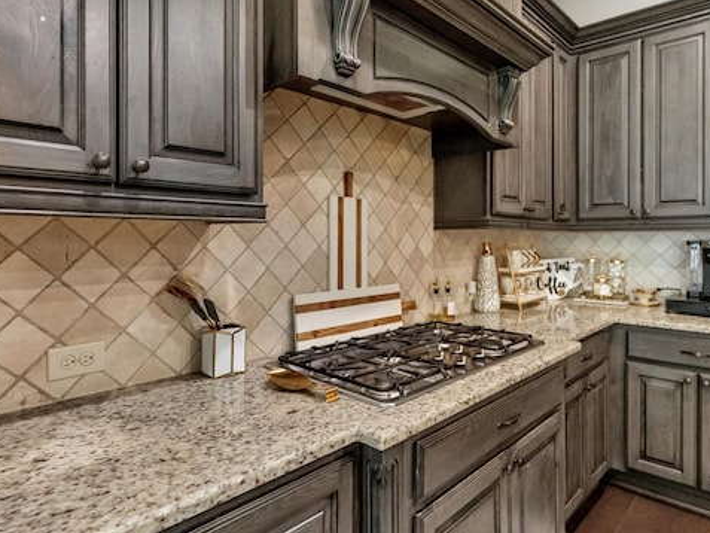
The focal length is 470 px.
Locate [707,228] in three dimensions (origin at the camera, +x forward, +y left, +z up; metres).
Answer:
(2.40, -1.93, 0.21)

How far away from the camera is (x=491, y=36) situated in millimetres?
1742

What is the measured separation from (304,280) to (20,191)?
983 mm

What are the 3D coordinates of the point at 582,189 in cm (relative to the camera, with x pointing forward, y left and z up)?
(284, -143, 48)

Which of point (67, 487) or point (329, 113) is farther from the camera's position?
point (329, 113)

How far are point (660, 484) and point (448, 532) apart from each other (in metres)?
1.84

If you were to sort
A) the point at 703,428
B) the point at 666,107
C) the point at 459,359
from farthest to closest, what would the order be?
the point at 666,107 > the point at 703,428 > the point at 459,359

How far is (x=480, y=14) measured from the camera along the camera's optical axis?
5.42ft

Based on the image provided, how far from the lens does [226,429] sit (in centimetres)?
106

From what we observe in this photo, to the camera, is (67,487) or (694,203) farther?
(694,203)

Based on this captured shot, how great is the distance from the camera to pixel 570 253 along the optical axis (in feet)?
10.7

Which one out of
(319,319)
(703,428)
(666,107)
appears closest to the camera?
(319,319)

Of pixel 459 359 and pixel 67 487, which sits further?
pixel 459 359

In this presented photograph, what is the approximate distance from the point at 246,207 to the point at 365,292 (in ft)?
2.82

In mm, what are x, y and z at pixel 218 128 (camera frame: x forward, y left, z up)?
(1154, 317, 322)

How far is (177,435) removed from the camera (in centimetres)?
103

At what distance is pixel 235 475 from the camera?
2.78 feet

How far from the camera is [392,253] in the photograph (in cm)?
213

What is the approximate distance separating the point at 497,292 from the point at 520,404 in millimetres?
1204

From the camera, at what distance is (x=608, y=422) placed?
238cm

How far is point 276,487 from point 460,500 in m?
0.58

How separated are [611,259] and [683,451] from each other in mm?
1281

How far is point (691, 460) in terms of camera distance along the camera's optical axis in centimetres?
217
